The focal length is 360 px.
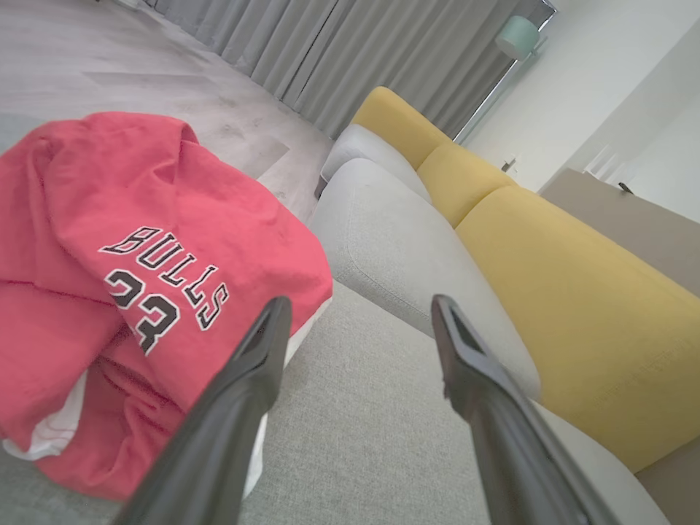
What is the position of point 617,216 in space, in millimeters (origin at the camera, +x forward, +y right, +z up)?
(1323, 1022, 175)

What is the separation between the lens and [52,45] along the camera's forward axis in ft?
4.407

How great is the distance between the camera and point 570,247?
1005mm

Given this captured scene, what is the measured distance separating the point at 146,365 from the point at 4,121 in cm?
32.1

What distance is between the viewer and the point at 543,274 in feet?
3.359

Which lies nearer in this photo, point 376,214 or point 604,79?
point 376,214

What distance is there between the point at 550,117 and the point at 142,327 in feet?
8.446

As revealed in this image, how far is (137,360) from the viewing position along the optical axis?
16.1 centimetres

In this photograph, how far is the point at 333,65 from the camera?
3.290 m

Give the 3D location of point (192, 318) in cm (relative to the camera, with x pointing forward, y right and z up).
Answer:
(16.1, -7.1, -2.5)

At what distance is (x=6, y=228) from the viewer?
15.7 centimetres

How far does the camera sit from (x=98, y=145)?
187mm

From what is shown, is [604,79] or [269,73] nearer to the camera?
[604,79]

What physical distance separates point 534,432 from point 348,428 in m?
0.211

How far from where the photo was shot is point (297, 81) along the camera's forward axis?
334.6cm

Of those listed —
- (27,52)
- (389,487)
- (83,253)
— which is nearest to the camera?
(83,253)

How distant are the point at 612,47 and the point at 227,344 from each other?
8.898ft

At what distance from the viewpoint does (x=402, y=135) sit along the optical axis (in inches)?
106.98

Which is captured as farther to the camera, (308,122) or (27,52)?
(308,122)

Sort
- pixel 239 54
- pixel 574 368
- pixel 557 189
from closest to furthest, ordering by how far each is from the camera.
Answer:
pixel 574 368
pixel 557 189
pixel 239 54

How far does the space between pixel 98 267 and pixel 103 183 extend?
56mm

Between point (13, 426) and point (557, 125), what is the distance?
8.097 ft

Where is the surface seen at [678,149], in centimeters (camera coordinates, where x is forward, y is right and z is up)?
(155.6, 149.9, 51.8)
